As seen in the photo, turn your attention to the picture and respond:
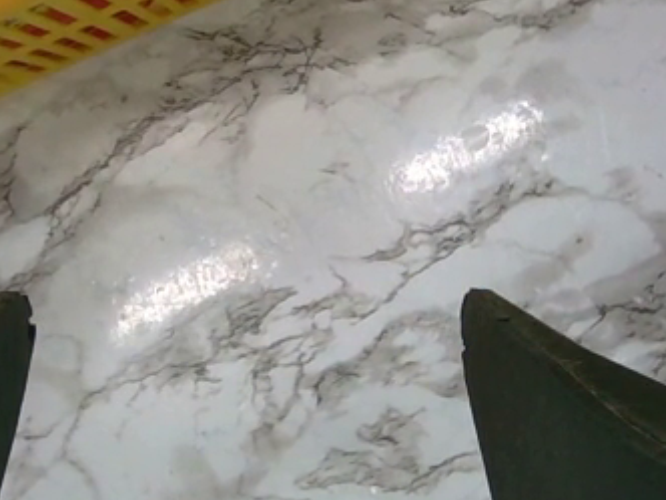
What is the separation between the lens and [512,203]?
40.3cm

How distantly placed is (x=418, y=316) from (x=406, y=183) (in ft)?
0.22

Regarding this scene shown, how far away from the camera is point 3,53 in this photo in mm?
360

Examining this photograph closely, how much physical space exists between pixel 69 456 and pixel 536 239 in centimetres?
27.6

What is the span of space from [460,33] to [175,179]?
16.9 cm

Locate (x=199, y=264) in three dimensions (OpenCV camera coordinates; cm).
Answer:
(-7.2, 0.7, 42.3)

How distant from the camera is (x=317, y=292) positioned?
0.41m

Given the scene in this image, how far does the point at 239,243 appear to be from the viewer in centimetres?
42.0

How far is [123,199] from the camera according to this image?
42.8 centimetres

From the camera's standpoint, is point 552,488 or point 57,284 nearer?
point 552,488

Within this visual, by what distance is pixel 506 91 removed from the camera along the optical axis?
0.40m

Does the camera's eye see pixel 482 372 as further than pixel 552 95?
No

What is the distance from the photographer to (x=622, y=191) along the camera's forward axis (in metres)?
0.40

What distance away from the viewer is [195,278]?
42.3 cm

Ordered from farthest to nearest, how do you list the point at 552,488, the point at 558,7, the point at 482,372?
the point at 558,7 > the point at 482,372 > the point at 552,488

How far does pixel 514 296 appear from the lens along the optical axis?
1.322ft

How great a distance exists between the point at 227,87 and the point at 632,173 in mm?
212

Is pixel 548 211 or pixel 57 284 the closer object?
pixel 548 211

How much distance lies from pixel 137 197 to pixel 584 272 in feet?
0.78

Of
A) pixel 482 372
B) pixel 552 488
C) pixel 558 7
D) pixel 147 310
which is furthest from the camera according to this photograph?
pixel 147 310

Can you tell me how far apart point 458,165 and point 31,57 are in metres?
0.22

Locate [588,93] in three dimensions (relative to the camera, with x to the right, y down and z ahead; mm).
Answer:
(127, -78, 398)

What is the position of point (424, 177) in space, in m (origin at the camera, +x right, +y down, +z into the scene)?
(0.046, -0.037, 0.408)
